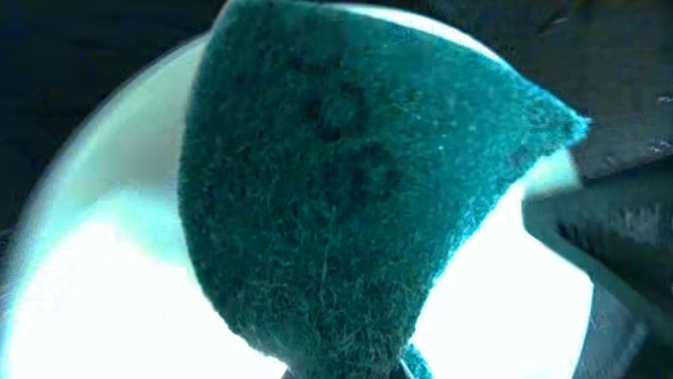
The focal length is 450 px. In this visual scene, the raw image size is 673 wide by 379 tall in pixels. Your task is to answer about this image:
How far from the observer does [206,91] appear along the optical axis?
0.087 metres

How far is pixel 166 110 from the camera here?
12.7 centimetres

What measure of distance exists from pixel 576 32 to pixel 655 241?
89 mm

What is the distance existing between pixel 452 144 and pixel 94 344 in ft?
0.398

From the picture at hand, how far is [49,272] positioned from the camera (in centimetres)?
12.6

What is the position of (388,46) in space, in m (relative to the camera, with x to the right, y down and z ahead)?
(0.009, -0.025, 0.080)

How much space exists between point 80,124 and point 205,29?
42 mm

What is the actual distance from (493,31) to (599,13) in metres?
0.053

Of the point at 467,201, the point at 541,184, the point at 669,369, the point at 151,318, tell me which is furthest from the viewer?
the point at 669,369

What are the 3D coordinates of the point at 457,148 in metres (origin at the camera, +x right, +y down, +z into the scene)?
(0.021, -0.007, 0.078)

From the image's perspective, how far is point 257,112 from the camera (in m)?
0.083

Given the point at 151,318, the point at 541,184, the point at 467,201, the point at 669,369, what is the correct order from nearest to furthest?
the point at 467,201 < the point at 151,318 < the point at 541,184 < the point at 669,369

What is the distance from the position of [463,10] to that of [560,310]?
12.9 cm

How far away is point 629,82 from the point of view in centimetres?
19.2

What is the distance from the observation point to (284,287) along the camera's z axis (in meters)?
0.079

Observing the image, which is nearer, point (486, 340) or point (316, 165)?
point (316, 165)

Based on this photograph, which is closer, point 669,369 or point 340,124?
point 340,124

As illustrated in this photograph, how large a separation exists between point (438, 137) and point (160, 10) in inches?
3.42

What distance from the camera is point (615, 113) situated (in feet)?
0.628

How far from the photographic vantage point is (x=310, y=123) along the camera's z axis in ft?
0.262

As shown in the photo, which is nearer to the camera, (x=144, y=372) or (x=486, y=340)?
(x=144, y=372)

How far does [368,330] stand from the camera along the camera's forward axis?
2.93 inches

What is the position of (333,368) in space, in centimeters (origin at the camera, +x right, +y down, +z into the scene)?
(0.0, 3.0, 7.4)
